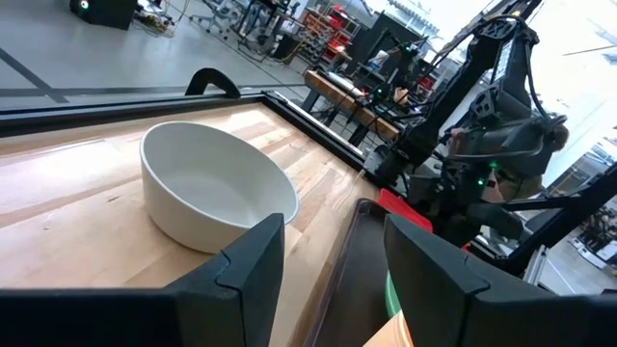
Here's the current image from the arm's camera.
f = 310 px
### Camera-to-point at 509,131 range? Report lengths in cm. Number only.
40.1

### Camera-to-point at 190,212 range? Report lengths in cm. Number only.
25.3

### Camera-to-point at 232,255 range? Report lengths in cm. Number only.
7.4

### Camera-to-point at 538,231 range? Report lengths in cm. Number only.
69.9

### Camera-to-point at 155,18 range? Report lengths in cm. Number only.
381.2

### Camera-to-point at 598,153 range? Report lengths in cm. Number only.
418.0

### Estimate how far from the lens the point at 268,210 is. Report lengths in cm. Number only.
37.5

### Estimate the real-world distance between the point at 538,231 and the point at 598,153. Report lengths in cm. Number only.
487.1

